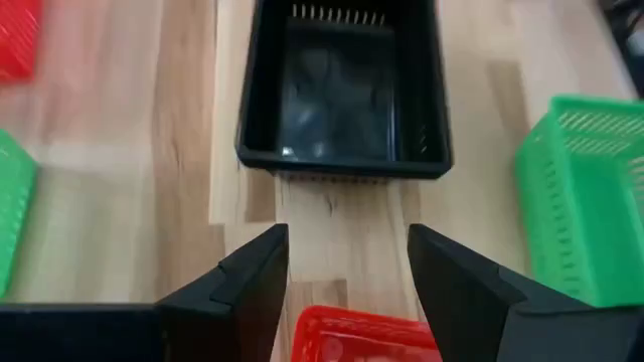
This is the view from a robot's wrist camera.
**Is the green basket at 16,162 left or right of the robot hand?
1. right
2. left**
2

**Is the gripper going to be short of the black basket at 343,114 even after moving 0.07 m in the direction it points?
1. No
2. Yes**
2

**Find the depth of the green basket at 16,162.
1. 0.376 m
2. 0.209 m**
2

**Is my end effector aligned on the black basket at 343,114 inside 0.047 m?
1. Yes
2. No**
1

